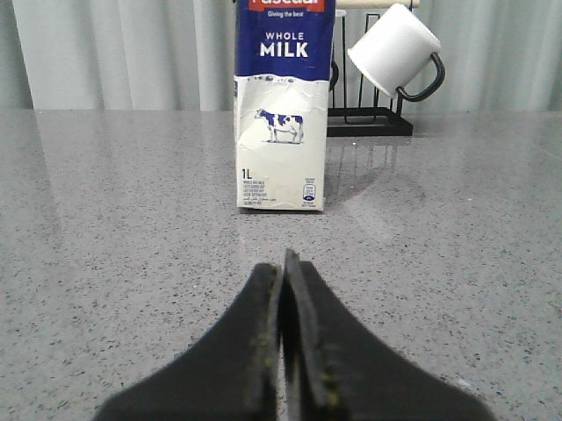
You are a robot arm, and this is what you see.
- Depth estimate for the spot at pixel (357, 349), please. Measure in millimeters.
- approx. 74 mm
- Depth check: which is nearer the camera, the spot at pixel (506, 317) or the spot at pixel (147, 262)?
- the spot at pixel (506, 317)
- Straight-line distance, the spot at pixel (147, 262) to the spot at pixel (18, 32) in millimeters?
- approx. 594 mm
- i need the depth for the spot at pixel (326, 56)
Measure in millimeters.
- approx. 319 mm
